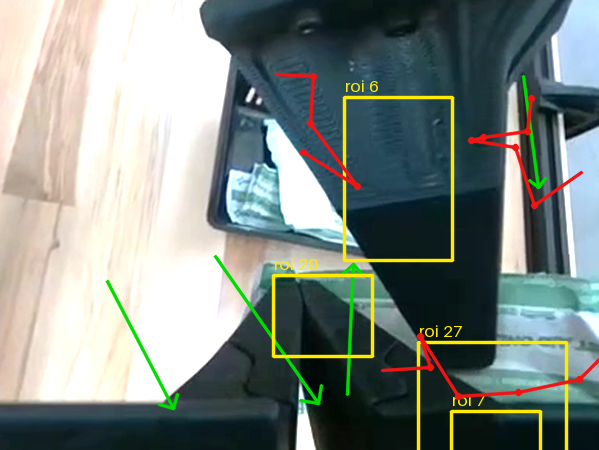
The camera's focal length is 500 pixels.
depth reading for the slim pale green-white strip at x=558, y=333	12.0 cm
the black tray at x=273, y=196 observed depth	30.4 cm
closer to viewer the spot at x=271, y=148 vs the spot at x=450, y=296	the spot at x=450, y=296
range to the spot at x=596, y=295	12.0 cm
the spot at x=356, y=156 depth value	10.0 cm
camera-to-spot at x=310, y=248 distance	32.6 cm
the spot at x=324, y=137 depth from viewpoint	9.9 cm
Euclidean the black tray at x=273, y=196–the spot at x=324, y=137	20.6 cm
